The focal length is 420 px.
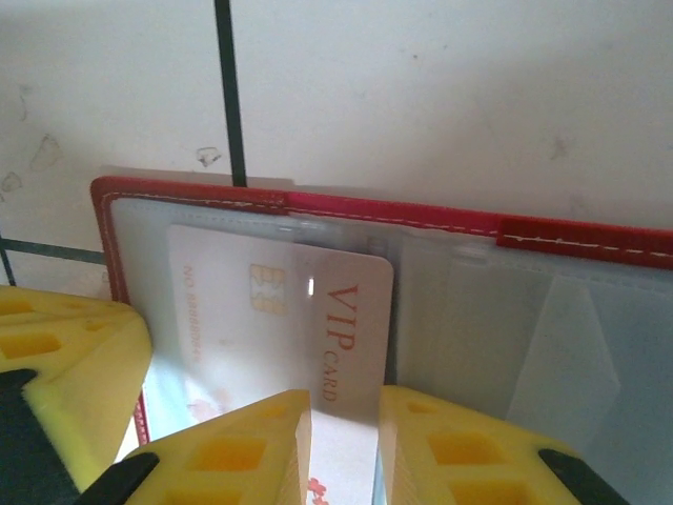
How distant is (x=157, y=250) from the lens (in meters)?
0.10

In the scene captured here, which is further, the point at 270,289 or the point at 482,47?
the point at 270,289

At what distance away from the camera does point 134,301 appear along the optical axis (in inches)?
4.42

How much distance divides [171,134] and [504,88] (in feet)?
0.24

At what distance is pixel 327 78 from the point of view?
7.9cm

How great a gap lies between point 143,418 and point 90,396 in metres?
0.04

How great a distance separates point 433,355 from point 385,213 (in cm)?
3.0

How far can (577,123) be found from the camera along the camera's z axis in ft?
0.22

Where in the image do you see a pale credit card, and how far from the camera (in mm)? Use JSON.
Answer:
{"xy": [274, 305], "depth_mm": 94}

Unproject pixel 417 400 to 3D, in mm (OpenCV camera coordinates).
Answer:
(16, 28, 81)

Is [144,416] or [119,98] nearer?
[119,98]

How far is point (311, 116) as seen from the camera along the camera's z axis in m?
0.08

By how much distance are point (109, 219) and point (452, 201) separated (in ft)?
0.28

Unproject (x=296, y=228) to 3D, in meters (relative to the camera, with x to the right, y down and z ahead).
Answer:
(-0.008, -0.006, 0.086)

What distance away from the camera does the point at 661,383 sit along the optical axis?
67 mm

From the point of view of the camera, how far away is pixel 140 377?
107 mm

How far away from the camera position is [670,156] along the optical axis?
0.06m

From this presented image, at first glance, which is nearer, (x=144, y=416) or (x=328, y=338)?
(x=328, y=338)
